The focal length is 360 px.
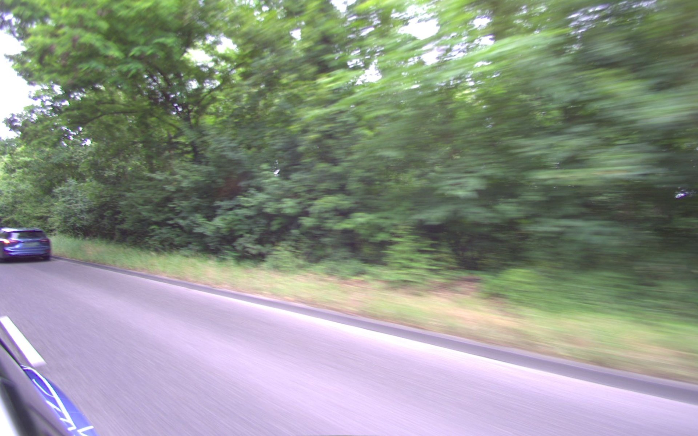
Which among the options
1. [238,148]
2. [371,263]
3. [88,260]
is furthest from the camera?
[88,260]

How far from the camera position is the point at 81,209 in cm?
1920

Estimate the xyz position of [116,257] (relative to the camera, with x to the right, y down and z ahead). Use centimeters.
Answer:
(-826, 144, 1323)

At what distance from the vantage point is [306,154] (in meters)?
9.94

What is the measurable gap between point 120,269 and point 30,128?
270 inches

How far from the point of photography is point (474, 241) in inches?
315

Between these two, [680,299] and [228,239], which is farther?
[228,239]

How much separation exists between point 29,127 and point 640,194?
1849cm

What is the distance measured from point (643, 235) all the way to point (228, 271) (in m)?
8.69

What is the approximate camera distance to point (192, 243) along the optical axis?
12.7 metres

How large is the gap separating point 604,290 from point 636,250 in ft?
2.64

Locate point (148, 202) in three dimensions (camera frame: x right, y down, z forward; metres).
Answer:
(-6.95, -0.49, 12.93)

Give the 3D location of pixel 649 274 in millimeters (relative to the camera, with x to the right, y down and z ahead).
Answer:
(4380, 812, 5202)

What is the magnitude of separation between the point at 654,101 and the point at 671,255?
7.03 feet

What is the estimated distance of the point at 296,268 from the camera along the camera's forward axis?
28.7ft

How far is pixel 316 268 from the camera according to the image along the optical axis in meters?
8.79

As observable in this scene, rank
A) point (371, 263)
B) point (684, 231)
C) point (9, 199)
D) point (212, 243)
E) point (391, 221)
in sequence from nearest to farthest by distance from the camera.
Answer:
point (684, 231) → point (391, 221) → point (371, 263) → point (212, 243) → point (9, 199)

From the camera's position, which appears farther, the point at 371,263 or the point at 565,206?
the point at 371,263

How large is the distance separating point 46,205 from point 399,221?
29.2 metres

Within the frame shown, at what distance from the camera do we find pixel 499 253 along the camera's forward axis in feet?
24.4

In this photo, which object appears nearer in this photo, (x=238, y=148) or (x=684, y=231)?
(x=684, y=231)

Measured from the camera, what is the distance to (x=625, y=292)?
4856mm

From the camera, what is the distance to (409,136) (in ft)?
22.5
